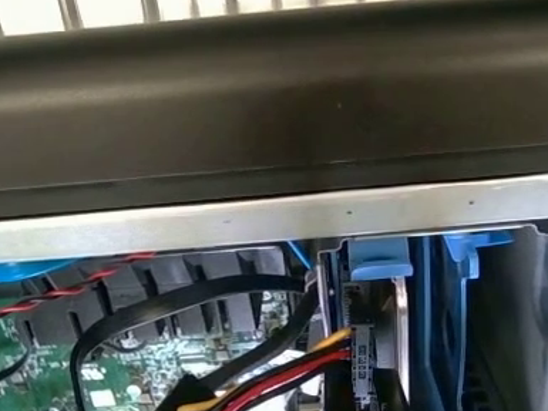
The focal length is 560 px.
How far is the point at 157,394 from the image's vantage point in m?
0.344

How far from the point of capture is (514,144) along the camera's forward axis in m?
0.118

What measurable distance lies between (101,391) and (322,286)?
0.246m

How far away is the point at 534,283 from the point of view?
0.595ft

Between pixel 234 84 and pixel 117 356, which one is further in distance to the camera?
pixel 117 356

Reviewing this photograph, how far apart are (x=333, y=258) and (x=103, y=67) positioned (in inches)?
2.93

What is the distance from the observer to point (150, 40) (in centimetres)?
12.2

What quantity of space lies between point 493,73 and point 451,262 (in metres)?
0.088

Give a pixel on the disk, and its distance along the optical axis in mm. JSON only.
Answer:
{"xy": [382, 333], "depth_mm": 162}

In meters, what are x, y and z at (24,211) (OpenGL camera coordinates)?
(-0.057, -0.001, -0.132)

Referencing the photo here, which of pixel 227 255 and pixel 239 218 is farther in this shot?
pixel 227 255

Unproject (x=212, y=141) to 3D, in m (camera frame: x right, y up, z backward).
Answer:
(-0.013, 0.014, -0.122)

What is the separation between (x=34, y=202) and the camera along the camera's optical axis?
13.1 cm

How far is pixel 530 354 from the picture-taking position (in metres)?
0.186

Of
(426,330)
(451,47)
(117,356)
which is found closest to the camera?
(451,47)

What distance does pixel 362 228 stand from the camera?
0.423ft

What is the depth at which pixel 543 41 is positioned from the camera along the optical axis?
0.368 feet

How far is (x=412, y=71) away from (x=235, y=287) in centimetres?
10.3
